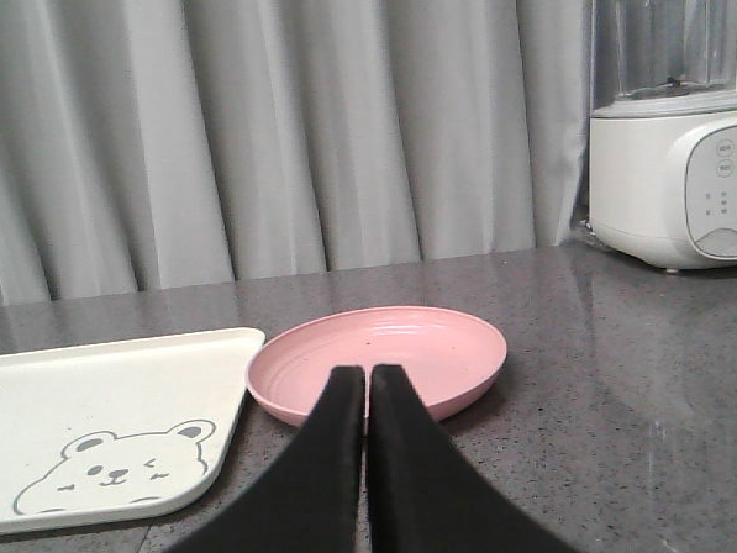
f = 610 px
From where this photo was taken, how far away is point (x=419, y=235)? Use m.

0.841 m.

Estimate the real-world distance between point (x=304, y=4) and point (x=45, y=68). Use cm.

33.5 cm.

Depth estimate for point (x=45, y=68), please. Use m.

0.766 m.

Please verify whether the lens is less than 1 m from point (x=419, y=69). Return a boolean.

True

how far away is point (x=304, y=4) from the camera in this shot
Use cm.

75.8 cm.

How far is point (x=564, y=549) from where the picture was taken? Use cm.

6.4 cm.

